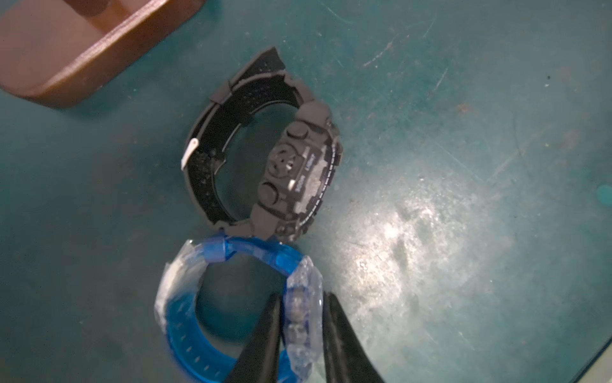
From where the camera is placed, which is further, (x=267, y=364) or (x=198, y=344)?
(x=198, y=344)

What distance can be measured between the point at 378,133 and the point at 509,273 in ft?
0.337

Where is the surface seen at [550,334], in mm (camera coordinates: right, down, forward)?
(136, 77, 117)

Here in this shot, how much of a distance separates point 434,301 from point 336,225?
0.066 m

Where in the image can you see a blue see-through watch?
(185,345)

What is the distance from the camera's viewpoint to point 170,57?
0.401 feet

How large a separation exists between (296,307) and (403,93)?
0.119m

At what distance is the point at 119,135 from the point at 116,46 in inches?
1.70

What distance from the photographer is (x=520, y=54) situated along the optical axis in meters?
0.126

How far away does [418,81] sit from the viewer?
12.4 centimetres

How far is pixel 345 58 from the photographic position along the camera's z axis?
0.407 feet

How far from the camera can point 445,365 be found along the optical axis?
0.379ft

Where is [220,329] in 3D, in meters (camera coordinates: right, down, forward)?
(-0.044, 0.072, 0.114)

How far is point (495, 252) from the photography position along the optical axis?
0.119 m

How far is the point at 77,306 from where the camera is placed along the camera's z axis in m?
0.114

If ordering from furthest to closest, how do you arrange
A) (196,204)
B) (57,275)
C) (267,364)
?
(57,275) → (196,204) → (267,364)

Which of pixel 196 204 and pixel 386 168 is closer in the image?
pixel 196 204

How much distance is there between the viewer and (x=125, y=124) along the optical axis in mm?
120
